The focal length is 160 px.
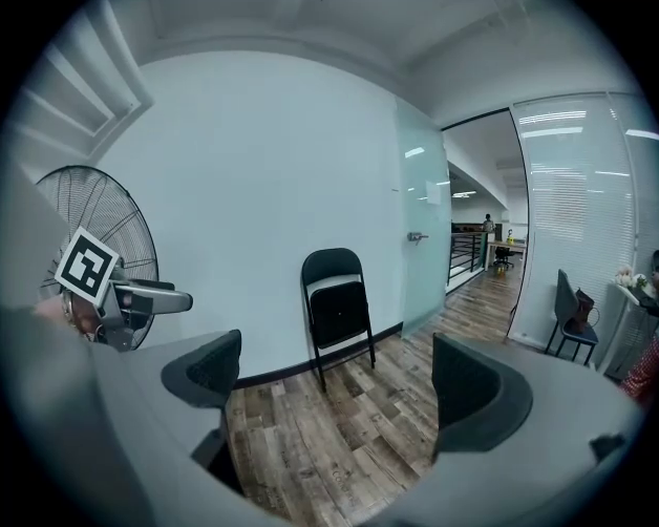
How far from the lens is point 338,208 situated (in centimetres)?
104.8

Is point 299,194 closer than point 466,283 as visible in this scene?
Yes

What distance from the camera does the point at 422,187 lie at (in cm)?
126.9

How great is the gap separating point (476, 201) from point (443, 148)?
285.8cm

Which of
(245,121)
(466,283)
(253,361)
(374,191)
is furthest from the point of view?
(466,283)

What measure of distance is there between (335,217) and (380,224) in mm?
412

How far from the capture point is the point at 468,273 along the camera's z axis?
113.12 inches

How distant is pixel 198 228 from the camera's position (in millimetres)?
715

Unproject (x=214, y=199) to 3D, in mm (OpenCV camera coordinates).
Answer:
(-633, -344, 726)

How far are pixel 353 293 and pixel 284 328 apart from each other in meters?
0.525

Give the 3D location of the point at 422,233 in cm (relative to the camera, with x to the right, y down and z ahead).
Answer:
(86.0, -27.4, 132.5)

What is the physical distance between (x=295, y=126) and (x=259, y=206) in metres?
0.585

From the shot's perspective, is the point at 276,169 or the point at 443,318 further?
the point at 443,318

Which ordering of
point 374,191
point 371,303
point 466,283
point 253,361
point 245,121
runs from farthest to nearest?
point 466,283, point 371,303, point 374,191, point 253,361, point 245,121

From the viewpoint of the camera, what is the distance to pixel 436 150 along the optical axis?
51.81 inches

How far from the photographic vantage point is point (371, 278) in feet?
4.197

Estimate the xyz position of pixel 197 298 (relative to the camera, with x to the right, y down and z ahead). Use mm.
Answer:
(-765, 209, 762)

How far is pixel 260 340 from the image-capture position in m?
0.965

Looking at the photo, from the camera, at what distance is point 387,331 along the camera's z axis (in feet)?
4.889

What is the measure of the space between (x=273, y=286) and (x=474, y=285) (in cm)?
362.0

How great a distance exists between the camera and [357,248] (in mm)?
1166

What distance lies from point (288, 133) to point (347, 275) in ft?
3.452

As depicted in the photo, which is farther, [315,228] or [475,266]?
[475,266]
